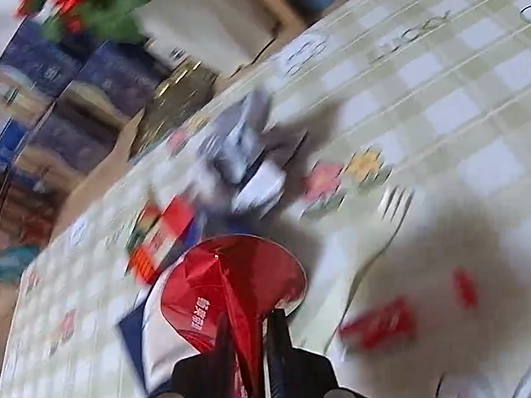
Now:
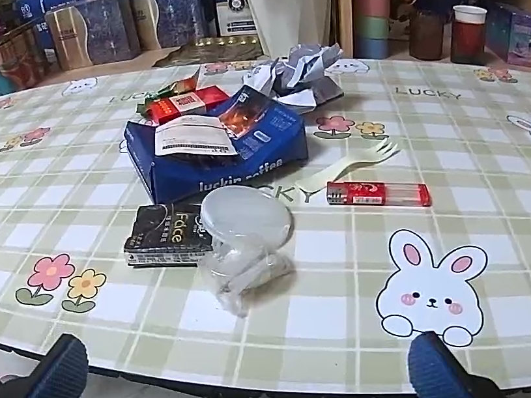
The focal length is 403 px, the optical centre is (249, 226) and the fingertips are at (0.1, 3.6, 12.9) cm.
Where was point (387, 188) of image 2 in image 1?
[410, 313]
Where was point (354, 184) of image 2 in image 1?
[368, 318]
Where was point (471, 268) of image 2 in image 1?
out of view
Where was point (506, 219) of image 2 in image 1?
out of view
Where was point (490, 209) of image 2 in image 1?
out of view
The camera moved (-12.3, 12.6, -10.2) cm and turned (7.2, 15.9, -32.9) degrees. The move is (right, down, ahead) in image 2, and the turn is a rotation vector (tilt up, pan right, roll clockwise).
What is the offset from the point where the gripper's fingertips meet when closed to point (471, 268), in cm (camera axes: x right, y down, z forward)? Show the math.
Match in image 1: out of view, so can't triangulate
Depth ~ 24.7 cm
Right of the camera ~ 15.3 cm
Down from the camera ~ 2.9 cm
Offset = (right, down, depth) - fingertips = (15.3, 2.9, 24.7) - (0.1, 3.6, 12.9) = (15.2, -0.7, 11.8) cm
Between the fingers? no
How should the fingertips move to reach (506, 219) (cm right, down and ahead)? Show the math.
Match in image 1: out of view, so can't triangulate
Depth ~ 27.9 cm
Right of the camera ~ 20.9 cm
Down from the camera ~ -0.5 cm
Offset = (right, down, depth) - fingertips = (20.9, -0.5, 27.9) - (0.1, 3.6, 12.9) = (20.8, -4.1, 15.0) cm
Between the fingers? no
